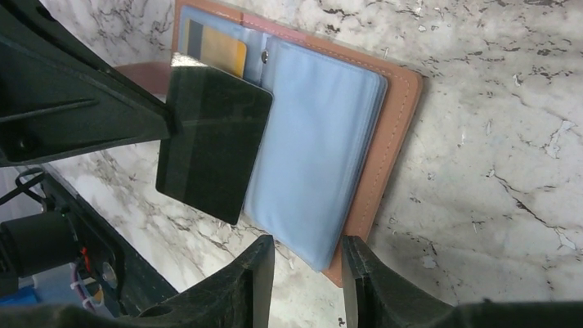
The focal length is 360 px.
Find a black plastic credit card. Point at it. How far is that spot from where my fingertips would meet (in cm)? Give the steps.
Where the fingertips would meet: at (308, 242), depth ≈ 14.9 cm
Black plastic credit card: at (213, 139), depth ≈ 18.4 cm
Forward = object depth − fingertip depth = 18.4 − 14.9 = 3.5 cm
Right of the fingertips ≈ -5.1 cm
Down from the fingertips ≈ -4.9 cm
Total distance = √(forward² + right² + down²) = √(3.5² + (-5.1)² + (-4.9)²) = 7.9 cm
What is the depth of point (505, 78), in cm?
11.6
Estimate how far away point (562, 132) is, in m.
0.110
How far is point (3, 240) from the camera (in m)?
0.349
